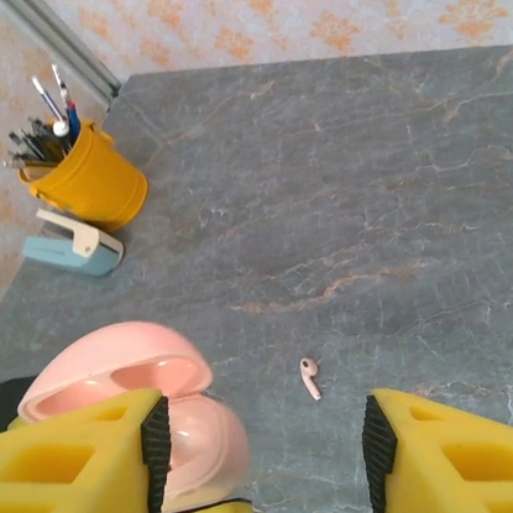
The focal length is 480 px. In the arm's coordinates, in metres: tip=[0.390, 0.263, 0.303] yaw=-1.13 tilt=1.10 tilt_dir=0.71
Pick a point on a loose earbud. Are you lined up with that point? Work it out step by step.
Loose earbud: pixel (308, 378)
Going straight down, the gripper lands at: (471, 505)
Offset right in the image ≈ -0.104 m
Offset up in the image ≈ 0.091 m
Image right, in the arm's axes = (cos(yaw), sin(yaw)) = (cos(-1.13), sin(-1.13)) = (0.427, -0.904)
Image up, in the arm's axes = (-sin(yaw), cos(yaw)) = (0.904, 0.427)
Move = offset right × image right + offset up × image up = -0.104 × (0.427, -0.904) + 0.091 × (0.904, 0.427) = (0.038, 0.133) m
New position = tip + move = (0.390, 0.263) + (0.038, 0.133) = (0.428, 0.396) m
Distance to move = √(0.038² + 0.133²) = 0.138 m
Lined up (within 0.02 m)? 0.138 ≥ 0.02, so no
